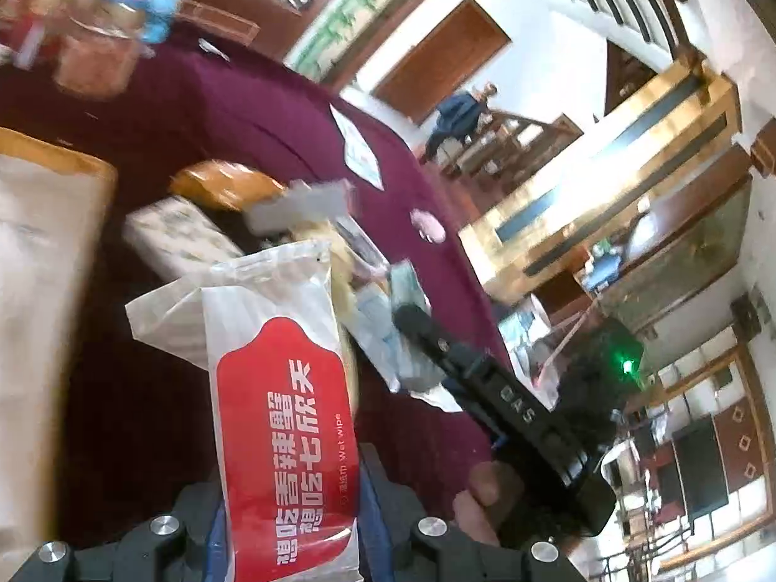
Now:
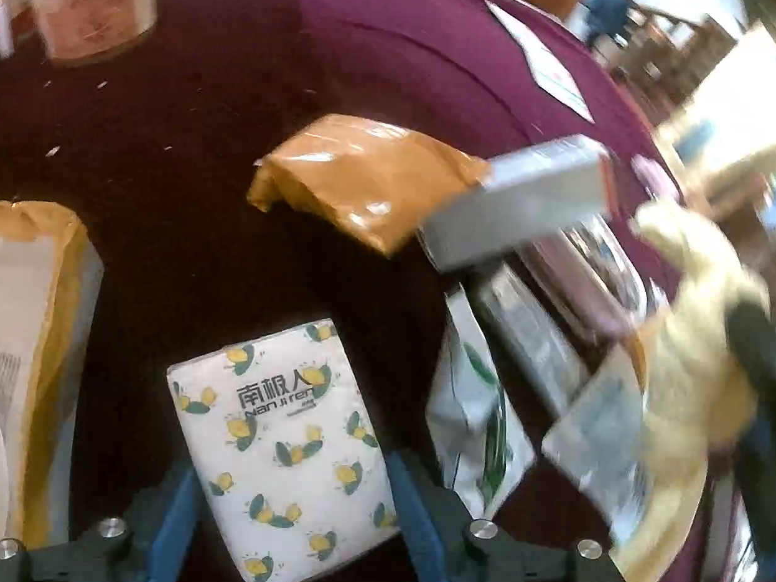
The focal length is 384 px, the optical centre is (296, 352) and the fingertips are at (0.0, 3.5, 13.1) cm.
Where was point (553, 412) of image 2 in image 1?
[345, 303]
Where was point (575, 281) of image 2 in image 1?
[340, 249]
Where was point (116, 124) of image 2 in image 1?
[96, 138]
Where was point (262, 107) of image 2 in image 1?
[175, 151]
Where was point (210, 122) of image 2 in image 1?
[147, 152]
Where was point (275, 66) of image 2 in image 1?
[184, 130]
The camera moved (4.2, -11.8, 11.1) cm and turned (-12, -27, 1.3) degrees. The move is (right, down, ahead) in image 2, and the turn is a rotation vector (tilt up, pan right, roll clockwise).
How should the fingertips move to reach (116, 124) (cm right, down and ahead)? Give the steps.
Match in image 1: (96, 138)
Lens distortion: too large to triangulate
Depth by eye ≈ 14.7 cm
Right of the camera ≈ -8.7 cm
Down from the camera ≈ -11.1 cm
Offset = (right, down, depth) - fingertips = (-8.7, -11.1, 14.7) - (0.0, 3.5, 13.1) = (-8.7, -14.6, 1.6) cm
Is that point where the fingertips would close? no
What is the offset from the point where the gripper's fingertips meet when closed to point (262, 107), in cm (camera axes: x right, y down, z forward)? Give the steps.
Match in image 1: (175, 151)
Lens distortion: too large to triangulate
Depth by eye ≈ 16.0 cm
Right of the camera ≈ -1.6 cm
Down from the camera ≈ -12.0 cm
Offset = (right, down, depth) - fingertips = (-1.6, -12.0, 16.0) - (0.0, 3.5, 13.1) = (-1.6, -15.5, 2.9) cm
Is that point where the fingertips would close? no
